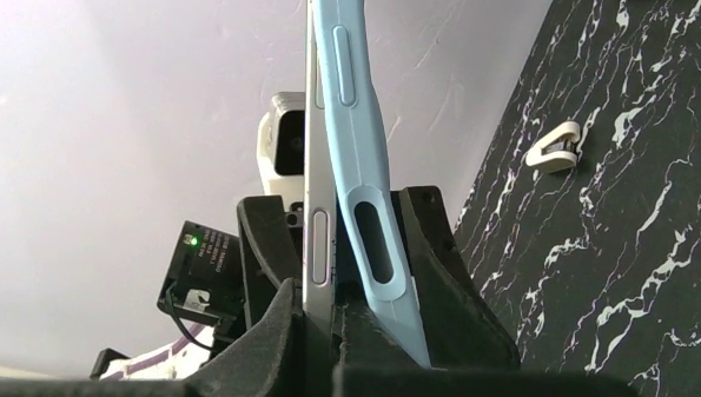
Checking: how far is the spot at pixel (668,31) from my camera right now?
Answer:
50.0 cm.
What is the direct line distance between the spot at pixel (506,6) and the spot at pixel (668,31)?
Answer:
Just about 29.3 cm.
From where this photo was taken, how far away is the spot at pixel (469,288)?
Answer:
23.5 cm or so.
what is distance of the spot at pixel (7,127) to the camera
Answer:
68.4 cm, roughly.
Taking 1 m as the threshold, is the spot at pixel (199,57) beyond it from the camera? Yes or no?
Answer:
No.
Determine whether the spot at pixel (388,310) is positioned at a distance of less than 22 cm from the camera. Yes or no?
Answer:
Yes.
